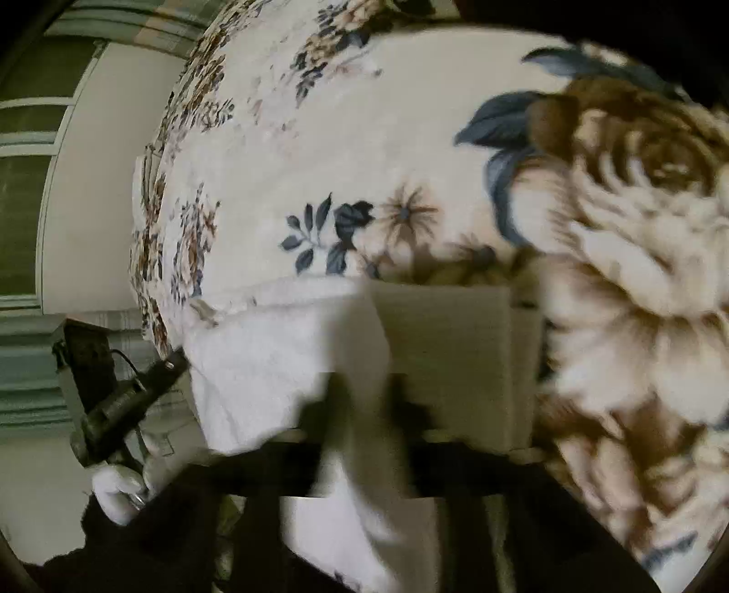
- what's the real distance the surface at (256,100) to the surface at (214,264)
Answer in cm. Don't use digits.
- twenty-one centimetres
- what's the real distance the surface at (499,416) to the surface at (300,112)
Answer in cm. Don't use digits.
- twenty-eight centimetres
- what's the real distance the surface at (466,379) to the surface at (248,224)
Answer in cm. Don't use digits.
- twenty-four centimetres
- What's the z-distance of the surface at (256,100) from the camera (cm)? Don't use digits.
- twenty-six centimetres
- Can you tell how far the surface at (466,379) is from the camera (cm)? Don't use digits.
- thirteen centimetres
- Work out how far the surface at (400,235) is from the camera's viewpoint. Answer in cm. Don't use digits.
- sixteen centimetres
- So how much further back is the surface at (248,224) than the surface at (499,416), then (cm)? Don't use digits.
- thirteen centimetres
- What is the distance between the camera and the surface at (300,112) (cm)? Don't use digits.
- twenty-one centimetres
